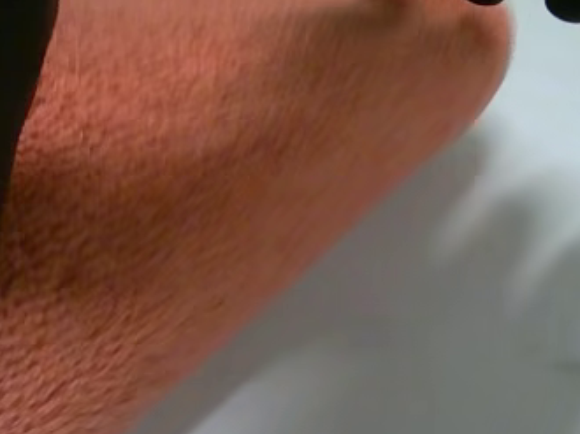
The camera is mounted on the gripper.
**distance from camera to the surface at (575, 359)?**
That's 16.5 centimeters.

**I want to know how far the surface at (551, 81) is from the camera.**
Roughly 30.8 centimeters.

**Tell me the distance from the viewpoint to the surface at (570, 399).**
About 15.3 centimeters from the camera.

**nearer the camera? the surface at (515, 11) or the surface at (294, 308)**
The nearer one is the surface at (294, 308).

